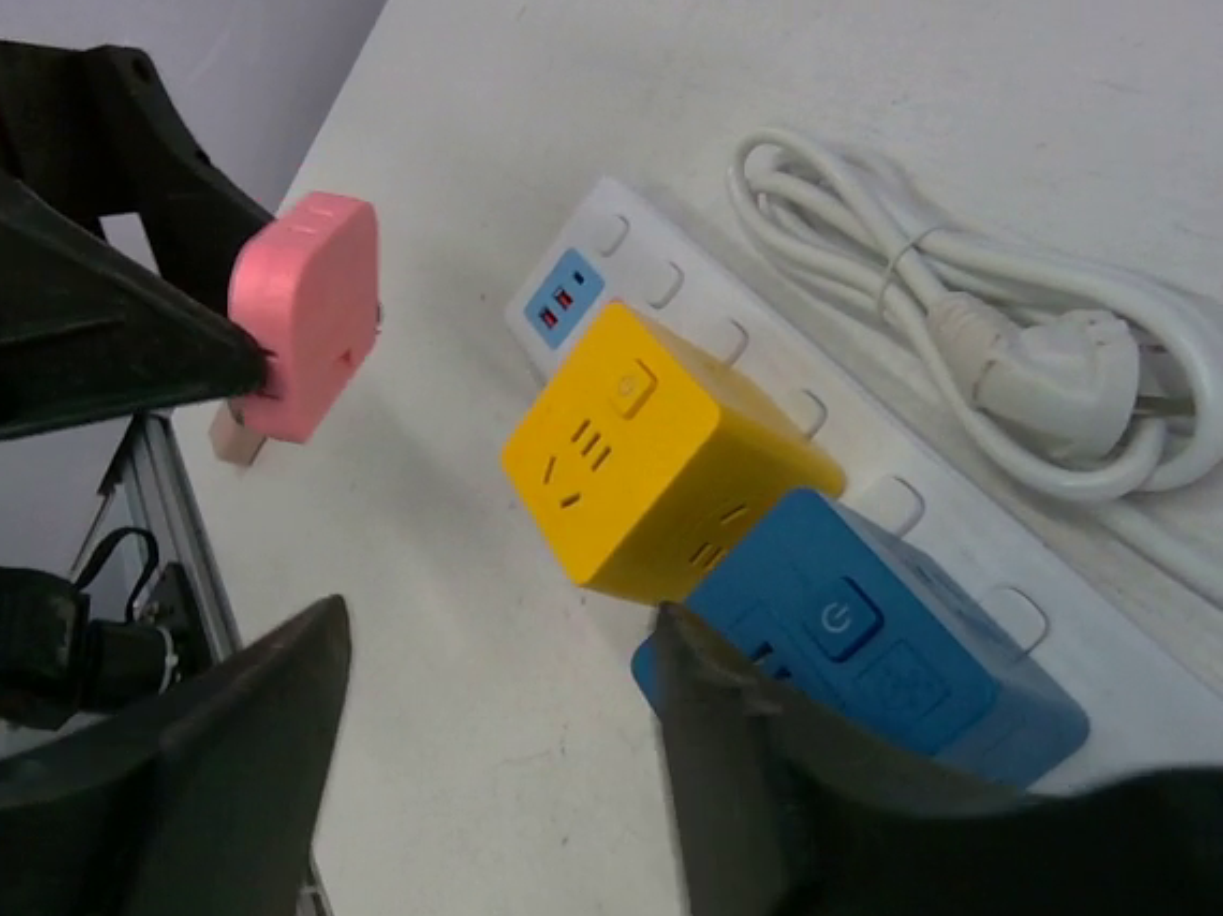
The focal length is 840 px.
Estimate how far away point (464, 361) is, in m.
0.44
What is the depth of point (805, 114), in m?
0.32
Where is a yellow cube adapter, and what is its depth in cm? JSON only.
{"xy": [649, 458], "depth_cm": 20.6}
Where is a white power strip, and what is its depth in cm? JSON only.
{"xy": [1153, 715], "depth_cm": 17.2}
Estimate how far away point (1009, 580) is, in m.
0.20
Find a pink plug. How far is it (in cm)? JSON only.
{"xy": [305, 279], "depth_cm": 20.8}
